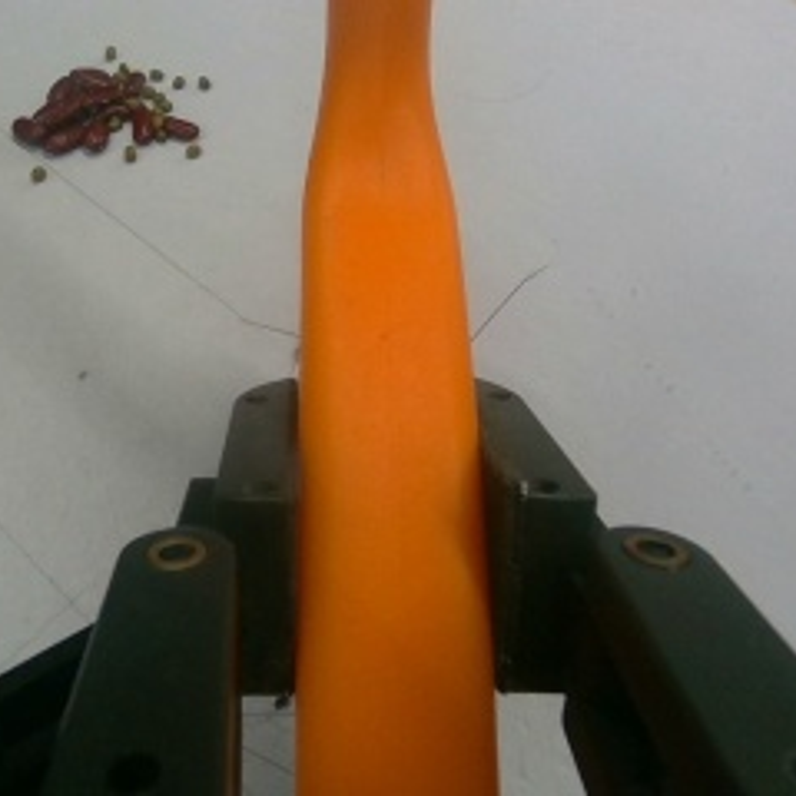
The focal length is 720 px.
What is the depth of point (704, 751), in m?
0.049
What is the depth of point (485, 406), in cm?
9.6
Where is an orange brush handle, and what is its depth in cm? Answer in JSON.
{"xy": [393, 588], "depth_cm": 7.9}
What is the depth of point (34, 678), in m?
0.065
